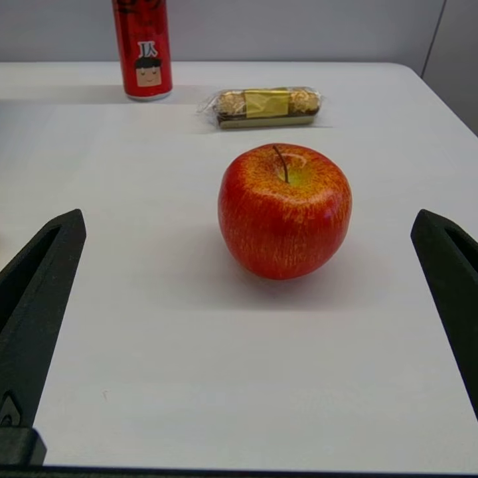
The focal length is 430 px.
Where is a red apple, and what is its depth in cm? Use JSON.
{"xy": [284, 209], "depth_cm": 23.7}
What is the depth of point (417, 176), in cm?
37.7
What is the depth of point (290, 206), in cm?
23.7
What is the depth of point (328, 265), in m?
0.301
